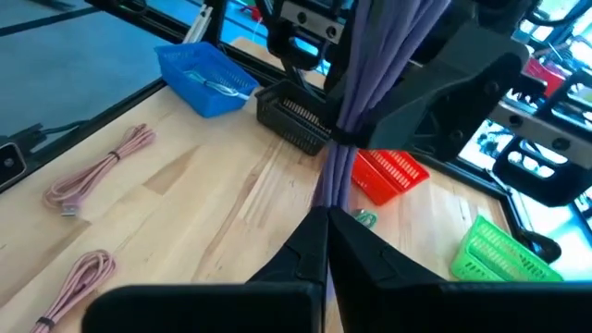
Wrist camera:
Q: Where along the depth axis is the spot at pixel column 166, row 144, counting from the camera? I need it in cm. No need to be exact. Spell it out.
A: forty-four centimetres
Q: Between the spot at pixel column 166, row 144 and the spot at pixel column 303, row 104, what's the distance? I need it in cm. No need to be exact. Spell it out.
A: twenty-eight centimetres
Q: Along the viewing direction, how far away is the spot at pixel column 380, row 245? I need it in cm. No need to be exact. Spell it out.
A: seven centimetres
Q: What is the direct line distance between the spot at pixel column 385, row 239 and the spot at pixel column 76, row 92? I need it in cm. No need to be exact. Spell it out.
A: one hundred eighty-three centimetres
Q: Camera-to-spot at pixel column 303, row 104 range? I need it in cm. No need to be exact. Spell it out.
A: sixty-one centimetres
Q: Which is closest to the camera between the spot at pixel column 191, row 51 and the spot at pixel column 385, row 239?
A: the spot at pixel column 385, row 239
